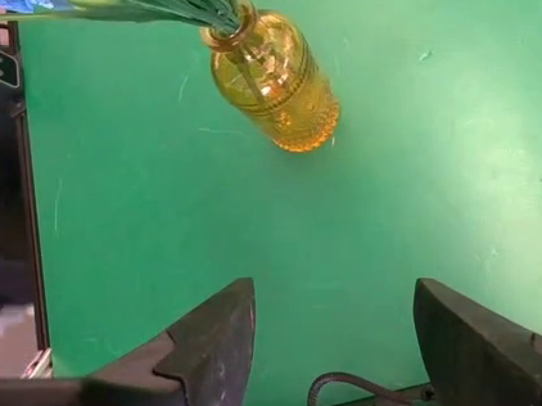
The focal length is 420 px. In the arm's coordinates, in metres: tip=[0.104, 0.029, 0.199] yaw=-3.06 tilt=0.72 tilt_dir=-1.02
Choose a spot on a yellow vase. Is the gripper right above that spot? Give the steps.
Yellow vase: at (270, 77)
Where the gripper would land: (420, 323)
Offset right in the image ~ -0.055 m
Offset up in the image ~ 0.126 m
Image right, in the arm's axes = (cos(yaw), sin(yaw)) = (cos(-3.06), sin(-3.06)) = (-0.997, -0.082)
Image up, in the arm's axes = (-sin(yaw), cos(yaw)) = (0.082, -0.997)
Move = offset right * image right + offset up * image up = -0.055 * (-0.997, -0.082) + 0.126 * (0.082, -0.997) = (0.065, -0.121) m
Target = tip + move = (0.104, 0.029) + (0.065, -0.121) = (0.169, -0.092) m
Distance to move = sqrt(0.065**2 + (-0.121)**2) = 0.137 m
Lined up (within 0.02 m)? 0.137 >= 0.02, so no
